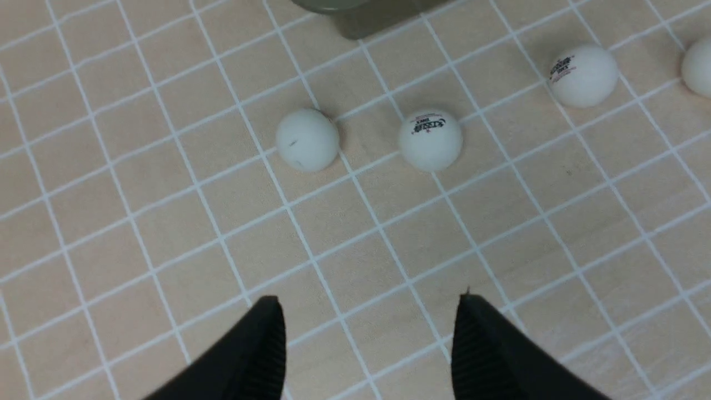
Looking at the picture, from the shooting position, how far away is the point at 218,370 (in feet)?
0.272

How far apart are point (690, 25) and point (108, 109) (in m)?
0.402

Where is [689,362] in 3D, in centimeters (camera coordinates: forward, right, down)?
(28.9, 19.1, 9.0)

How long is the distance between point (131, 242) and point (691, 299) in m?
0.345

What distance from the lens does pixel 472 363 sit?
0.332ft

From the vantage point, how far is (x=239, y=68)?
350mm

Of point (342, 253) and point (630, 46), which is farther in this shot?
point (630, 46)

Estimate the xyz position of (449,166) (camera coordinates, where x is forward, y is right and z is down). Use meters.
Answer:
(0.326, 0.059, -0.026)

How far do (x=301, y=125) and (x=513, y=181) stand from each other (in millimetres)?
139

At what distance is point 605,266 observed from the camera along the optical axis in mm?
305

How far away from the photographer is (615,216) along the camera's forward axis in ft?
1.026

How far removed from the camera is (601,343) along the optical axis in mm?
295

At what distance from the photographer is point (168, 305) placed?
1.025ft

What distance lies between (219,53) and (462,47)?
0.170 m

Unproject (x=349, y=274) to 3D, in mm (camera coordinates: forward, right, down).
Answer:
(312, -6, 42)

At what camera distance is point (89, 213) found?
0.329 meters

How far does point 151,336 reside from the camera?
30.9cm

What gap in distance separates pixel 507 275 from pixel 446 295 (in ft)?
0.129

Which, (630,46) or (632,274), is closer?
(632,274)

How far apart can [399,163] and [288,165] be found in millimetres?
73

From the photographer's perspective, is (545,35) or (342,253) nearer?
(342,253)
